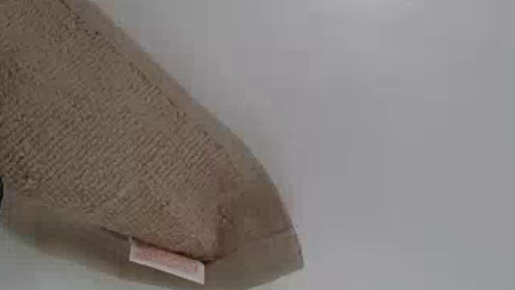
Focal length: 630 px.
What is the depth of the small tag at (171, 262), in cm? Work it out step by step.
True size: about 3.0 cm
Edge pixels: (131, 250), (203, 273)
Size in the image = sqrt((203 - 131)^2 + (273 - 250)^2) = 76 px
Distance = focal length * true size / size in the image = 630 * 3.0 / 76 = 24.9 cm
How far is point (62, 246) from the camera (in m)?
0.225
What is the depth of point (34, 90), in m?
0.229
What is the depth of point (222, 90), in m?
0.268
